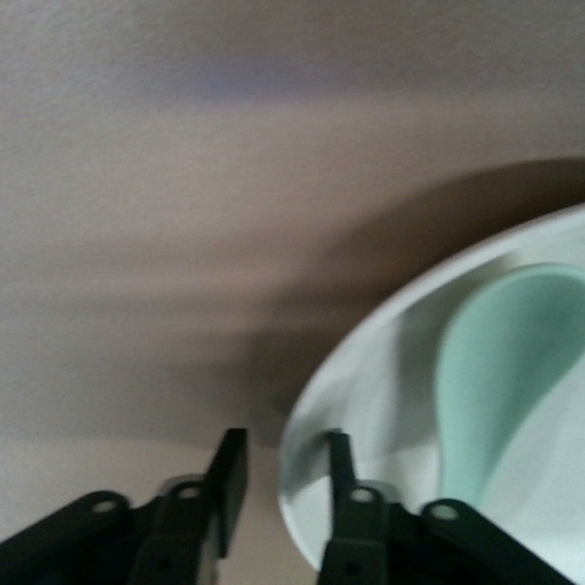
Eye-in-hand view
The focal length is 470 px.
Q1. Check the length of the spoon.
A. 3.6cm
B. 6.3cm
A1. B

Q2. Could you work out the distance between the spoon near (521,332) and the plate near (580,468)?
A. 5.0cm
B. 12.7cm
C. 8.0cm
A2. C

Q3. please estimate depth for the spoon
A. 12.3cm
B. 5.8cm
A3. A

